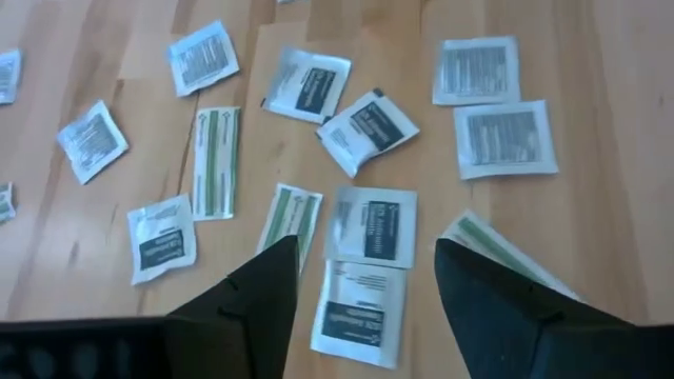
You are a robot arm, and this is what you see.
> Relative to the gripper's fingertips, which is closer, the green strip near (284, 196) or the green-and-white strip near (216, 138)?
the green strip
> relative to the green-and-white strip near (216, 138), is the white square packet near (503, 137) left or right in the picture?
right
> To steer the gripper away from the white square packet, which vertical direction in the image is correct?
down
